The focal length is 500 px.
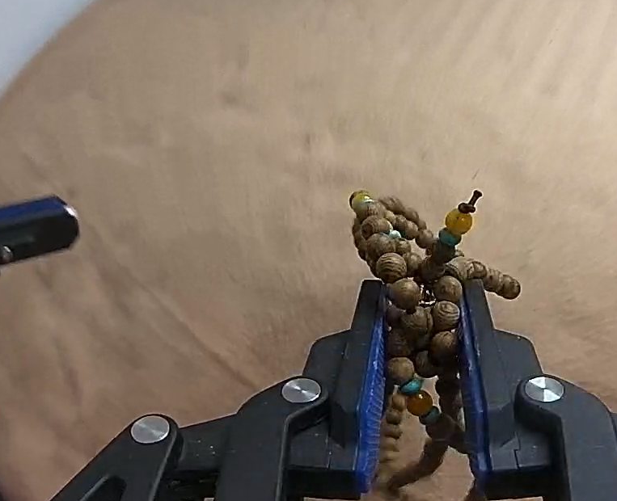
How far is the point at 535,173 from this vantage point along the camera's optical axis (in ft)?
0.721

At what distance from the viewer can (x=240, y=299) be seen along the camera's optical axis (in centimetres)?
24.4

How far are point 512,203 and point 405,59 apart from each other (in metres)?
0.126

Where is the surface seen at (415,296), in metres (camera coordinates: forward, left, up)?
(0.110, -0.024, -0.010)

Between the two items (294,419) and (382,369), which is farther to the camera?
(382,369)

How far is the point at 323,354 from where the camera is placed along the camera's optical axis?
99 millimetres

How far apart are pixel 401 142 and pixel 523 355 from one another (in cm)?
18.5

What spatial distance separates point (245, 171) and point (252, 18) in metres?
0.160

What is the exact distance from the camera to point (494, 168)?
0.229 metres

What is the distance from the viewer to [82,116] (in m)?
0.378

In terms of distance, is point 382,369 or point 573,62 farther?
point 573,62

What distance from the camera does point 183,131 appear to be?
0.321 metres

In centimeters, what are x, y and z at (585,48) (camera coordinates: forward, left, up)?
(24.6, -16.4, 11.9)

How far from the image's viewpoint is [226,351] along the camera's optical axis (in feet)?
0.765

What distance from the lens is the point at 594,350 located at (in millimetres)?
174

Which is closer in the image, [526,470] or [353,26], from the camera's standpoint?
[526,470]

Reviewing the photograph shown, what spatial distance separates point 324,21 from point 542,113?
7.04 inches

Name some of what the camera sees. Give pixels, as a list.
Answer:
- bunched brown wooden bead strand (424, 317)
